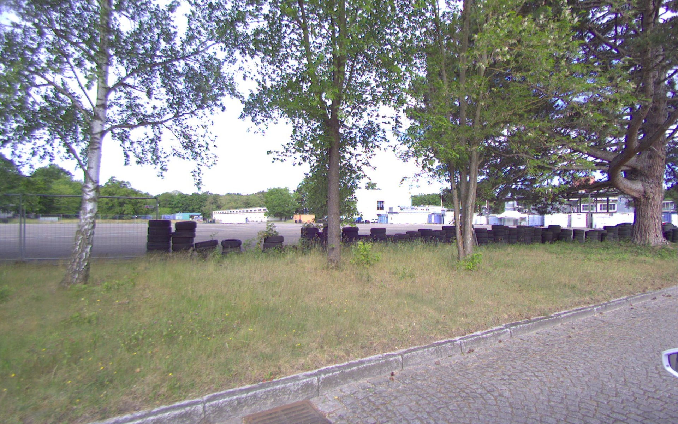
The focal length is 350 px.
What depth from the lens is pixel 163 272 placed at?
6.30 m

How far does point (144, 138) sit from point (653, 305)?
10.6 m

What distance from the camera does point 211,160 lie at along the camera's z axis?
8338 millimetres

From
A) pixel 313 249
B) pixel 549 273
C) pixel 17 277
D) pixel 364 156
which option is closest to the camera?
pixel 17 277

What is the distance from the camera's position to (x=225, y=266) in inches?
308

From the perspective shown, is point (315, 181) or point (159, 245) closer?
point (315, 181)

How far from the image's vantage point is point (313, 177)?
9.94 meters

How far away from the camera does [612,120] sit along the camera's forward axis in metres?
8.46

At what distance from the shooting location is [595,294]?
6.59 metres

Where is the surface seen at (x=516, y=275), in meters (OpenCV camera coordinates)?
(3.57, 1.20, 7.11)

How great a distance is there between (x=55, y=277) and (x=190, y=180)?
306 cm

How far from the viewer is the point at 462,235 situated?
29.8 feet

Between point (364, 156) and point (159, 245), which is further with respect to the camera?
point (159, 245)

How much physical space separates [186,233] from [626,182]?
17.2 metres

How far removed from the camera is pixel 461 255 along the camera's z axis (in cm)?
862

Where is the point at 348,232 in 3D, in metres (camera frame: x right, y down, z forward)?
(0.23, 0.64, 12.89)

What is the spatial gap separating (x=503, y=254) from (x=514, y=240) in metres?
6.75

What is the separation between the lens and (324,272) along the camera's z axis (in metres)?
7.21

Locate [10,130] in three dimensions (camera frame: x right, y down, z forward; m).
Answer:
(-6.21, -1.52, 6.53)

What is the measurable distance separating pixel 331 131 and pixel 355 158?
1561 millimetres

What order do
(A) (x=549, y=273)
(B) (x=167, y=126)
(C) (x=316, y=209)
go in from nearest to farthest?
(A) (x=549, y=273)
(B) (x=167, y=126)
(C) (x=316, y=209)

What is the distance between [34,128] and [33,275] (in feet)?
8.61

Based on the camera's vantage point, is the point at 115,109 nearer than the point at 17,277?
No
